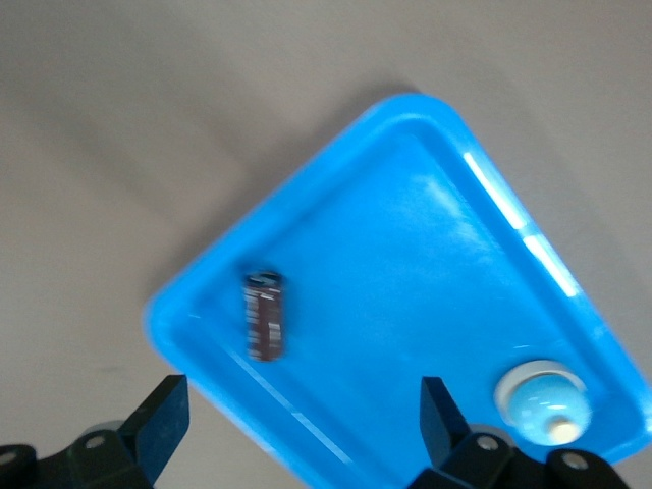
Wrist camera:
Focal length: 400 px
In terms of distance to the camera, which is greater: the spot at x=268, y=248 or the spot at x=161, y=369? Answer in a sentence. As for the spot at x=268, y=248 and the spot at x=161, y=369, the farther away is the spot at x=161, y=369.
In terms of distance to the camera, which is greater: the spot at x=339, y=420 or the capacitor near x=266, y=315? Answer in a sentence. As for the spot at x=339, y=420 and the capacitor near x=266, y=315, the farther away is the spot at x=339, y=420.
What distance separates the spot at x=420, y=273 from the camera, in mm? Answer in a sentence. The spot at x=420, y=273 lies at roughly 291 millimetres from the camera.
Quick one: depth of the spot at x=508, y=385, in mm? Answer in a sentence. The spot at x=508, y=385 lies at roughly 311 millimetres from the camera.
Quick one: depth of the spot at x=178, y=152, in mm? Tell me briefly. The depth at the spot at x=178, y=152 is 271 millimetres.
Give me the depth of the spot at x=490, y=305. I need it in mm. Answer in a sentence. Measured from the camera, the spot at x=490, y=305 is 298 millimetres away.
How far does the capacitor near x=266, y=315 sit from the spot at x=178, y=152, in mm? Answer in a sentence. From the spot at x=178, y=152 to the capacitor near x=266, y=315 it is 128 millimetres.
